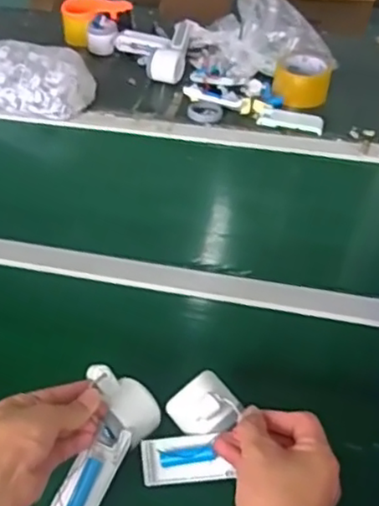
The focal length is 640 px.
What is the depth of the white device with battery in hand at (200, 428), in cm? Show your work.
Opposite edges: (203, 370), (203, 482)
Real size ~ 10.3 cm
Size in the image = 482 - 370 = 112 px
Depth = focal length * real size / size in the image = 640 * 10.3 / 112 = 58.9 cm
